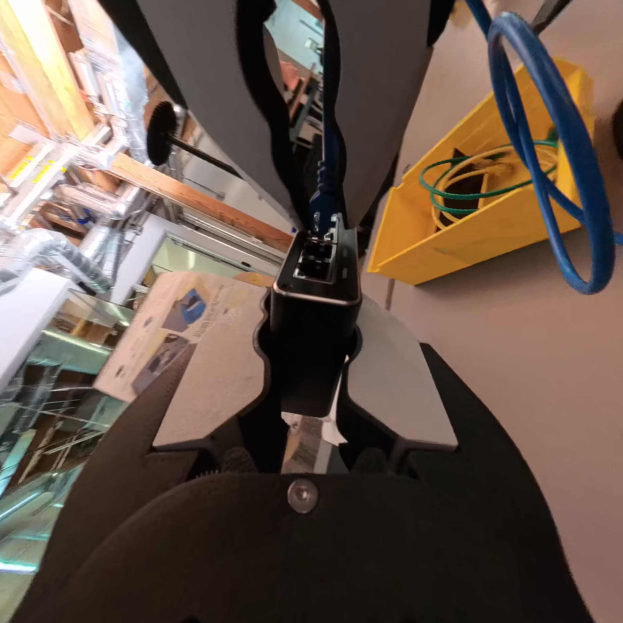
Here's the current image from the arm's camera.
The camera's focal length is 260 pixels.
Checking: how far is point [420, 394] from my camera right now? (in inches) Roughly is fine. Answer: Maybe 3 inches.
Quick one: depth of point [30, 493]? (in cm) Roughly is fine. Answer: Estimated at 393 centimetres.
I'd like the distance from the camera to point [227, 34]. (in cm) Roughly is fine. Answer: 6 centimetres from the camera.
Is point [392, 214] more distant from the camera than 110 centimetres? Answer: No
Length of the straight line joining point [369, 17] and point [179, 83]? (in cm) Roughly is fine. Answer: Somewhere around 5 centimetres.
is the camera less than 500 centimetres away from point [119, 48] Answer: Yes
